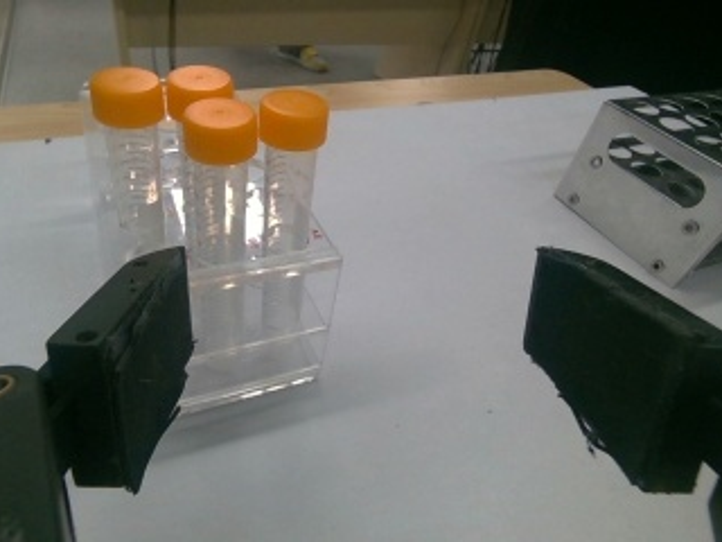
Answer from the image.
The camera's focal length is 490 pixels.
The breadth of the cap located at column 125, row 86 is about 2.0cm.
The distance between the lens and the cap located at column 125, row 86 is 14.2cm.
